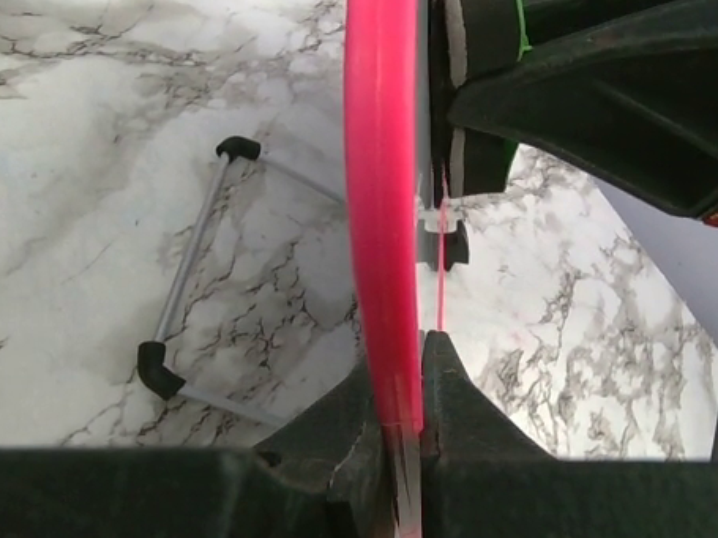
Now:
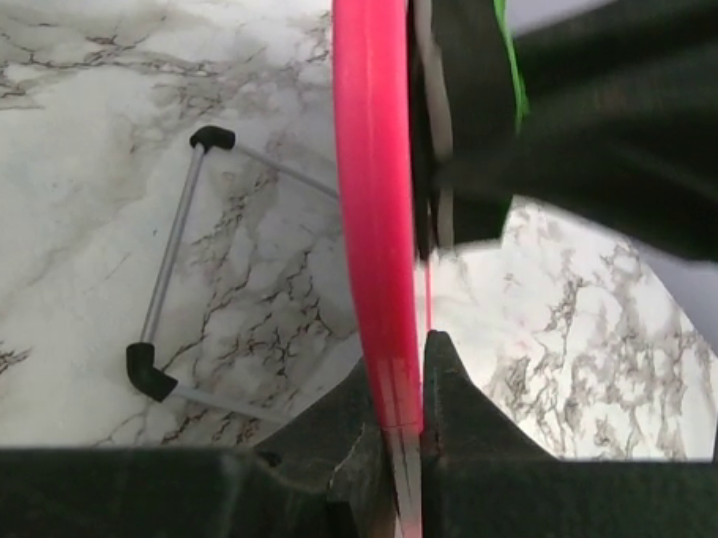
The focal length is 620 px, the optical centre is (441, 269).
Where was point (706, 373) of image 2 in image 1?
[707, 366]
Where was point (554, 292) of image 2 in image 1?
[550, 284]
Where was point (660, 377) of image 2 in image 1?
[659, 371]
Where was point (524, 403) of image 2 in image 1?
[516, 395]
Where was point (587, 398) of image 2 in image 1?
[582, 391]
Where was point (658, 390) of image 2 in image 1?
[657, 383]
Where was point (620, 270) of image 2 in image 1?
[620, 262]
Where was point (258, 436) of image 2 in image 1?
[243, 430]
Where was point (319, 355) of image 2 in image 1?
[304, 347]
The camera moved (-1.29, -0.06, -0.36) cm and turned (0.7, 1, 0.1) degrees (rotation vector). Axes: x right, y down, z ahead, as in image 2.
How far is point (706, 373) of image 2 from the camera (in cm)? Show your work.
In image 1: (707, 366)
Lens distortion: small
Corrected for the turn = (707, 366) rotated by (-0.7, -1, -0.1) degrees = (695, 373)
Parallax in x = 695 - 706 = -11 px
Pixels from centre = 695 - 441 = 254 px
Depth = (focal length * move right - pixels from centre * move ahead) / parallax = (620 * (-1.29) - 254 * (-0.36)) / (-11) = (-799.8 - (-91.44)) / (-11) = -708.36 / (-11) = 64.4 cm
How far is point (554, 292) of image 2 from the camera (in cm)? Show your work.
In image 1: (550, 284)
Lens distortion: small
Corrected for the turn = (550, 284) rotated by (-0.7, -1, -0.1) degrees = (539, 291)
Parallax in x = 539 - 554 = -15 px
Pixels from centre = 539 - 441 = 98 px
Depth = (focal length * move right - pixels from centre * move ahead) / parallax = (620 * (-1.29) - 98 * (-0.36)) / (-15) = (-799.8 - (-35.28)) / (-15) = -764.52 / (-15) = 51.0 cm
